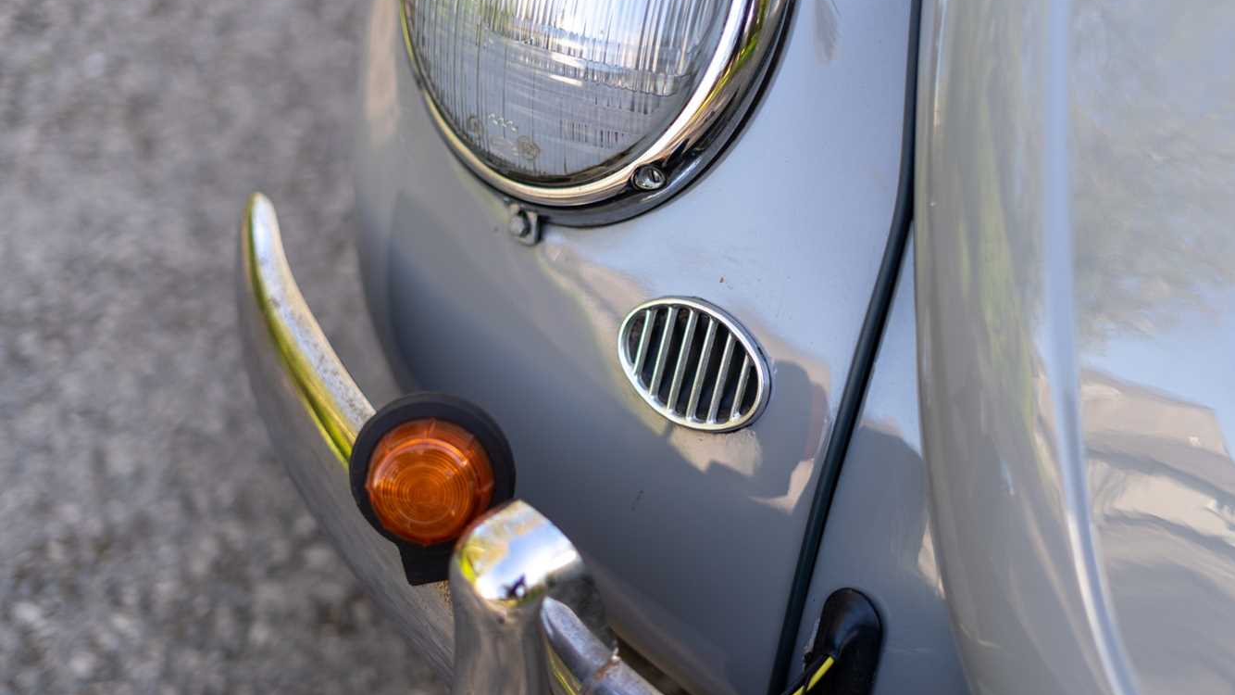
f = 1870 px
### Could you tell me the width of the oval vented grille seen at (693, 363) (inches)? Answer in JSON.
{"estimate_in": 3.5}

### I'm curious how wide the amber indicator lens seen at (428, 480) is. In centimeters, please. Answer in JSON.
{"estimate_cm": 6.4}

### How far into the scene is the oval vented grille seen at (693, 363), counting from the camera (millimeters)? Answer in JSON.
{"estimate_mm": 1031}

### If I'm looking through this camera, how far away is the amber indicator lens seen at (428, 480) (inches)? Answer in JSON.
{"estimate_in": 37.0}

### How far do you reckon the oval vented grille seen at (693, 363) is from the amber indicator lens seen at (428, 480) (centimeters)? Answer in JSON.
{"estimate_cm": 17.3}

